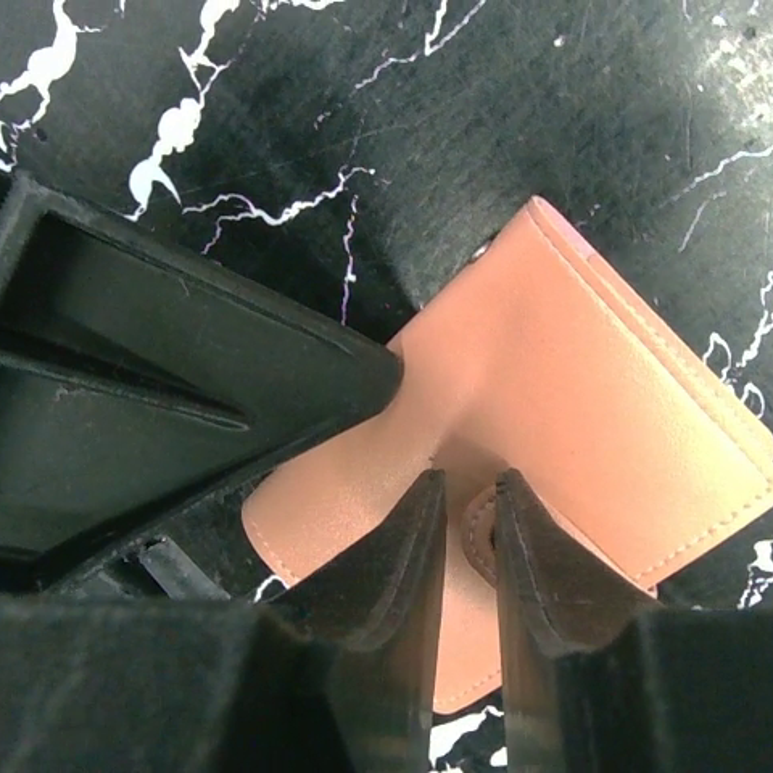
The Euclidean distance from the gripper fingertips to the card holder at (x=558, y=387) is 1 inch.
